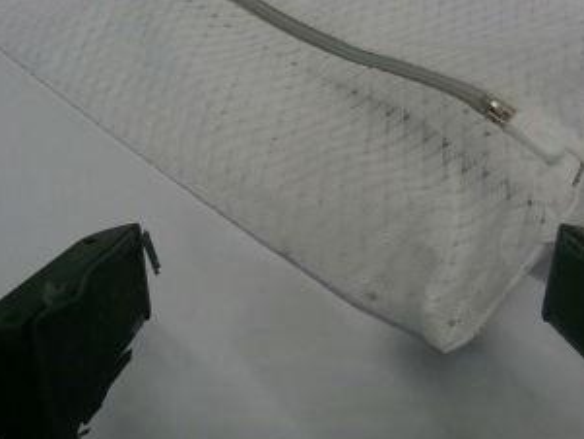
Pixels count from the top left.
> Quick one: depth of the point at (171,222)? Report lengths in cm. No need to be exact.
roughly 15cm
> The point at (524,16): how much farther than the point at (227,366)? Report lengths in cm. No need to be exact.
roughly 4cm
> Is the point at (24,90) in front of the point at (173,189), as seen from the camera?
nope
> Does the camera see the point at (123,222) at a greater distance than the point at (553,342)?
yep
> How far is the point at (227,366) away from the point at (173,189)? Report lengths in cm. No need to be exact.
roughly 7cm
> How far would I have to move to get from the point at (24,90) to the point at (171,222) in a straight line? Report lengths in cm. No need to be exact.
roughly 10cm
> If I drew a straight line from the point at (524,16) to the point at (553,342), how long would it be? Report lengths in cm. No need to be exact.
roughly 13cm
